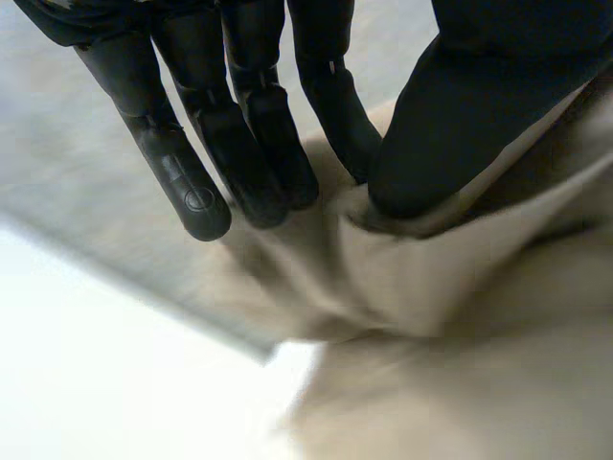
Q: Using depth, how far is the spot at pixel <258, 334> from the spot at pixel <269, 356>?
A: approx. 3.5 cm
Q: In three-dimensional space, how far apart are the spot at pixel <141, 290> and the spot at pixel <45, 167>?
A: approx. 18.8 cm
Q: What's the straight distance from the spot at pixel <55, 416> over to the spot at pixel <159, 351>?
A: approx. 12.0 cm
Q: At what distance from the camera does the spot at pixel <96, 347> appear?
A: approx. 39.9 cm
